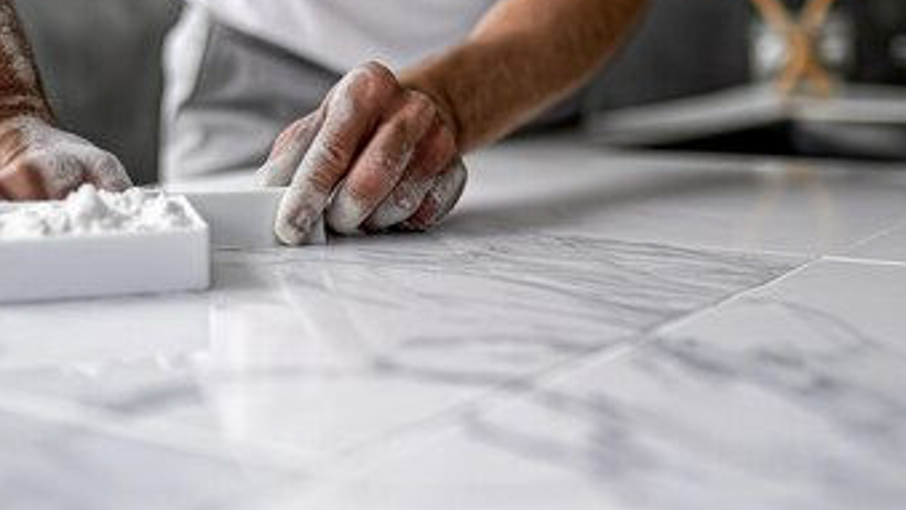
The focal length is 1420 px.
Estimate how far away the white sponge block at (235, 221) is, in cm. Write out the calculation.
Opposite edges: (173, 191), (284, 191)
Real size ≈ 7.6 cm
Size in pixels = 284 − 173 = 111 px
Depth = focal length × real size / size in pixels = 1420 × 7.6 / 111 = 97.2 cm
